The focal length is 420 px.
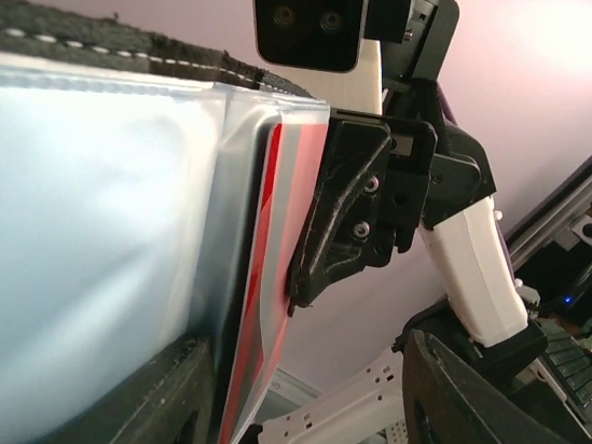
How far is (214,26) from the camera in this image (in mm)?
582

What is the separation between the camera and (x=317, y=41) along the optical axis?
166mm

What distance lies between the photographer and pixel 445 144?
0.263m

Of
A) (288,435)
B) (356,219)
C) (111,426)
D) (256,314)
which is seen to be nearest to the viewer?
(111,426)

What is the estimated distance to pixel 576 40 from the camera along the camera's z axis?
578 mm

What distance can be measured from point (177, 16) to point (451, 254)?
489 millimetres

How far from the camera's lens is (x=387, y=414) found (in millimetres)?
442

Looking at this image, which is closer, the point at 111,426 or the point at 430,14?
the point at 111,426

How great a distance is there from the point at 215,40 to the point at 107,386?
595mm

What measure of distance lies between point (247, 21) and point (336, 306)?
0.503m

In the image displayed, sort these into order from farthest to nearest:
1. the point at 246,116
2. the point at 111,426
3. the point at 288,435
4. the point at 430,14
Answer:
the point at 288,435 > the point at 430,14 > the point at 246,116 > the point at 111,426

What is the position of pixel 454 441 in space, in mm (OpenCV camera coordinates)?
(26, 35, 68)

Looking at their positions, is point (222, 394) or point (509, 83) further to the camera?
point (509, 83)

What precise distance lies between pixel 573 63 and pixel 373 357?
1.999ft

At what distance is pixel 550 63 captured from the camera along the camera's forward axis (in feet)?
1.944

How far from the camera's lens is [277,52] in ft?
0.570

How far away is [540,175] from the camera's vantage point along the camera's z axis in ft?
2.216

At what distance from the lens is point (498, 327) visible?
0.381 m

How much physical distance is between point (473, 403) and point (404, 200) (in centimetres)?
14.4

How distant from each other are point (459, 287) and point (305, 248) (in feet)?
0.868

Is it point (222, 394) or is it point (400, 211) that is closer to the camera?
point (222, 394)

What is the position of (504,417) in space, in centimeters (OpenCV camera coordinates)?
(2.9, 2.7, 5.8)

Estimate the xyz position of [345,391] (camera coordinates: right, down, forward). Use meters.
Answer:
(0.055, 0.188, 0.473)
